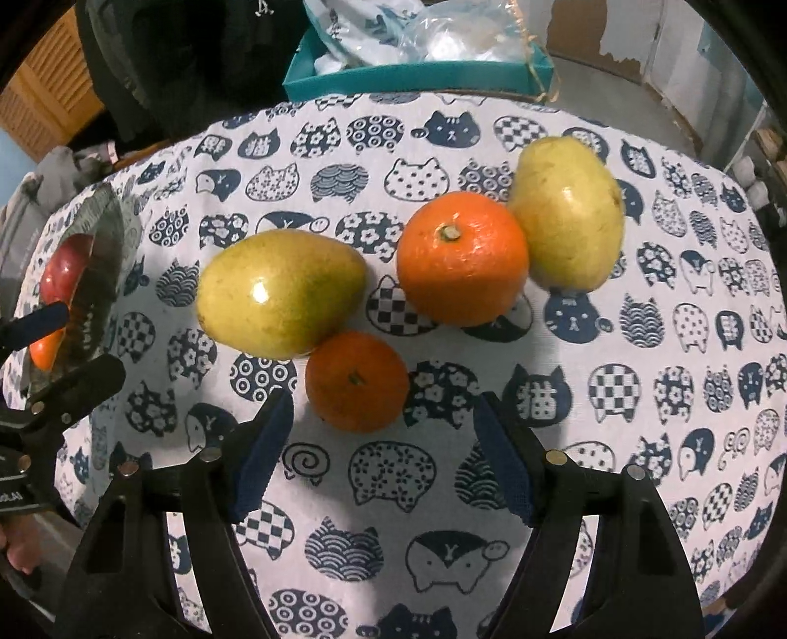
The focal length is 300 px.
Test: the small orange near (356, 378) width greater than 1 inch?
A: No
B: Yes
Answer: B
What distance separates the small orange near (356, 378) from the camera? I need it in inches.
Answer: 5 inches
